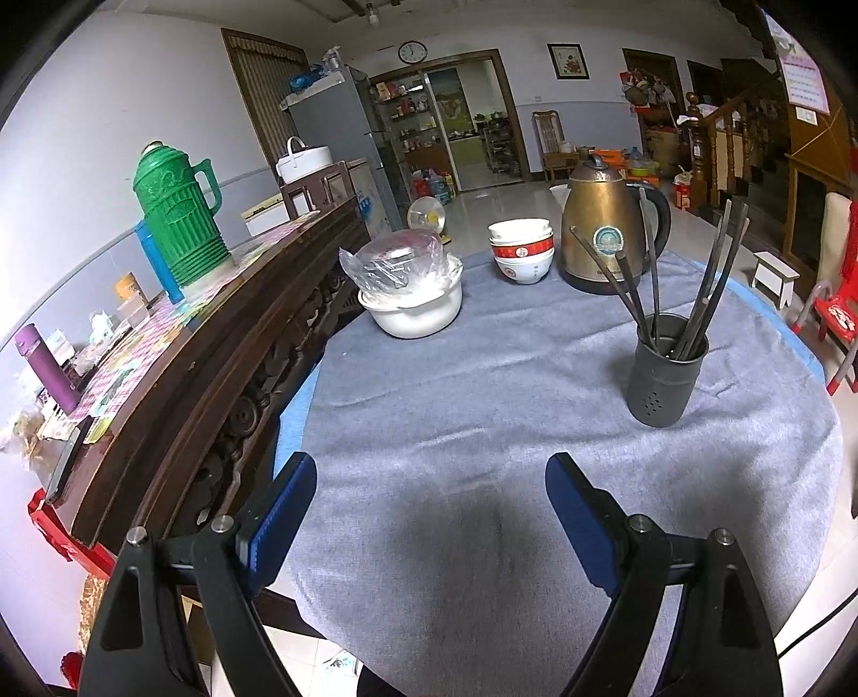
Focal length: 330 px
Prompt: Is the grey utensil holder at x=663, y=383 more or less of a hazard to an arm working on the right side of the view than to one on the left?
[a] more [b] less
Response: a

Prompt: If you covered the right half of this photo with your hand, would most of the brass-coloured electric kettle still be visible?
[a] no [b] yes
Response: a

